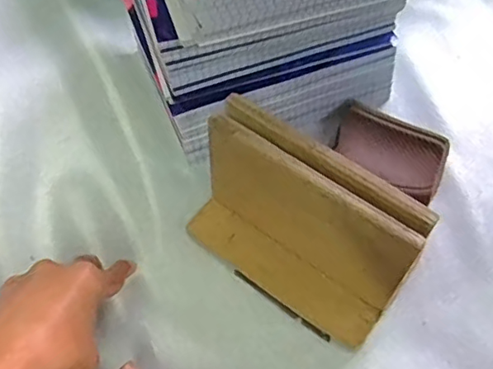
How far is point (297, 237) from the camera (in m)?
0.359
